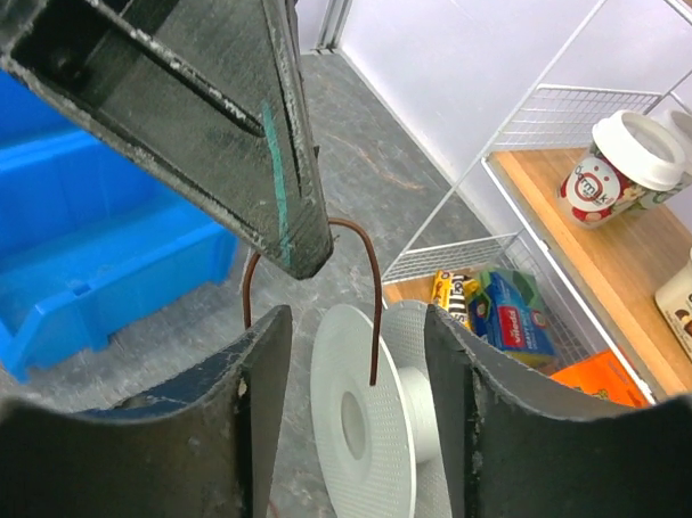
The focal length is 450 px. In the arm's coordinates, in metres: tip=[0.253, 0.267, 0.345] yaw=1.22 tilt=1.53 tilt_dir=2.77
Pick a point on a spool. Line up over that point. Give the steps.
Spool: pixel (376, 433)
Spot straight below the gripper: (234, 494)
Error right in the picture: about 0.079 m
Error up in the picture: about 0.019 m
Picture right, in the arm's axes = (cos(yaw), sin(yaw)) = (cos(1.22), sin(1.22)) = (0.344, 0.939)
Picture up, in the arm's axes = (-sin(yaw), cos(yaw)) = (-0.939, 0.344)
Move = error right * picture right + error up * picture up = 0.079 * (0.344, 0.939) + 0.019 * (-0.939, 0.344) = (0.009, 0.081) m
Goal = tip + move = (0.253, 0.267) + (0.009, 0.081) = (0.262, 0.348) m
Distance to move = sqrt(0.009^2 + 0.081^2) = 0.081 m
Lined up already (within 0.02 m)? 0.081 >= 0.02, so no
